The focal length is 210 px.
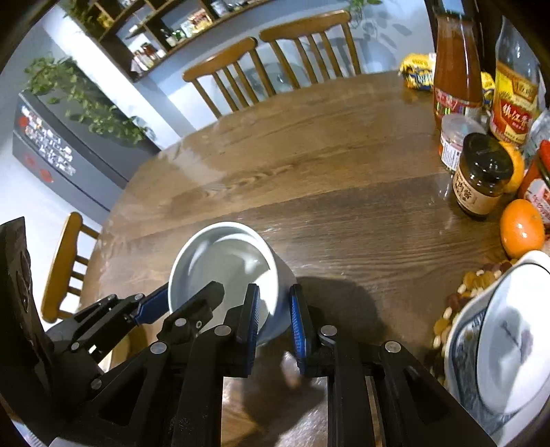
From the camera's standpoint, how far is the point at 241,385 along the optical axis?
168mm

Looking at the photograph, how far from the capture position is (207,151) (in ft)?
1.42

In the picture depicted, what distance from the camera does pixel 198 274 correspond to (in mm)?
147

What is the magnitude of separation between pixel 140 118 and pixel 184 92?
0.35m

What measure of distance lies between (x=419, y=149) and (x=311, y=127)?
6.90 inches

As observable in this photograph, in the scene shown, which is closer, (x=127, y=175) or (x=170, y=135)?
(x=127, y=175)

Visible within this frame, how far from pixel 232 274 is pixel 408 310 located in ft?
0.51

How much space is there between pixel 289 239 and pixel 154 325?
0.24 m

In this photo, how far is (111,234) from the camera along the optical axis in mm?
495

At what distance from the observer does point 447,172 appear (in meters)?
0.19

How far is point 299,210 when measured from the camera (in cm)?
24.9

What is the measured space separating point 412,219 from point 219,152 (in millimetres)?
364

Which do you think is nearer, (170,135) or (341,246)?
(341,246)

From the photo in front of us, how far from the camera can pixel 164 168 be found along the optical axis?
0.51m

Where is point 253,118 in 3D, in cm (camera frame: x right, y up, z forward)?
(-4.7, 23.1, 42.4)

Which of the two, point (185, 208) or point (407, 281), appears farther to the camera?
point (185, 208)

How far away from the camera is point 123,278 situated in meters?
0.35

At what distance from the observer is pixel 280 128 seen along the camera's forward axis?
35.9 cm

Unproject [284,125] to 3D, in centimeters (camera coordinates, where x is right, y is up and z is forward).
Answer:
(1.7, 17.9, 35.8)

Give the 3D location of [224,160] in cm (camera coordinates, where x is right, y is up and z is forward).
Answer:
(-9.3, 11.9, 37.9)

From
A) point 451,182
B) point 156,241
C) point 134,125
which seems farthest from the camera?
point 134,125

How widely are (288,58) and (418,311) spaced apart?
1179mm

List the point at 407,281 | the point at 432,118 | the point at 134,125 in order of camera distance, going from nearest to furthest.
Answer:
the point at 407,281, the point at 432,118, the point at 134,125
